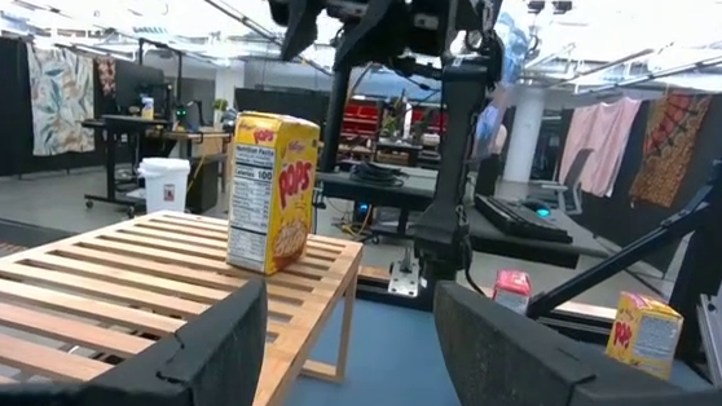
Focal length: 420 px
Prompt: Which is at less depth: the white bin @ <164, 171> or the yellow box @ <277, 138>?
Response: the yellow box

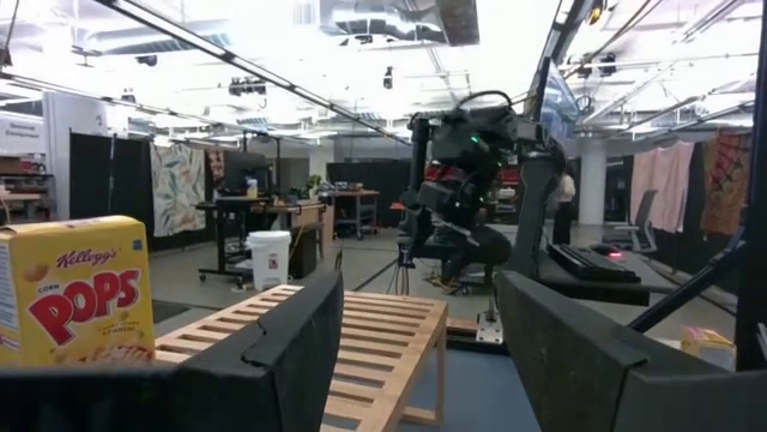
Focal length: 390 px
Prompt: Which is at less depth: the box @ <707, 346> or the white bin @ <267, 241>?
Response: the box

